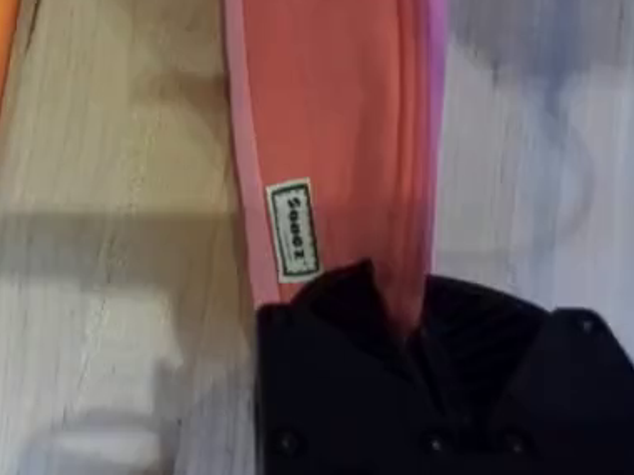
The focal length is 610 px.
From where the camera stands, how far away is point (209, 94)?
0.866ft

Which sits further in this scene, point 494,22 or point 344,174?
point 494,22

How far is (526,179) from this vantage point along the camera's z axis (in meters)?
0.30

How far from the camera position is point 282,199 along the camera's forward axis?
0.21 metres

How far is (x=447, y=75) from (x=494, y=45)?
0.096 feet

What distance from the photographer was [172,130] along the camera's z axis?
0.26 metres

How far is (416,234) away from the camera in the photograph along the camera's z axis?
17.9 cm

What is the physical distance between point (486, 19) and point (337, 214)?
163mm

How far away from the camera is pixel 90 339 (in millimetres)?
240

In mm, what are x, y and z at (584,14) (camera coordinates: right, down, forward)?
(131, -111, 319)

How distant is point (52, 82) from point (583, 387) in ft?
0.74

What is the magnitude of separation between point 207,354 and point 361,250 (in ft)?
0.32

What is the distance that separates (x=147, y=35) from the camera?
0.851 feet

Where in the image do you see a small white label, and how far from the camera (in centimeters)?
(291, 227), 21.1 centimeters

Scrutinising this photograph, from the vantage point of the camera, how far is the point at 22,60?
0.24 metres

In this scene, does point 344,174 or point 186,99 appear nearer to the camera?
point 344,174

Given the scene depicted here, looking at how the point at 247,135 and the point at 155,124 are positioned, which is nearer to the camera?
the point at 247,135

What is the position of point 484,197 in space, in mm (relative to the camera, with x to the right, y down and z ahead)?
(77, -19, 294)
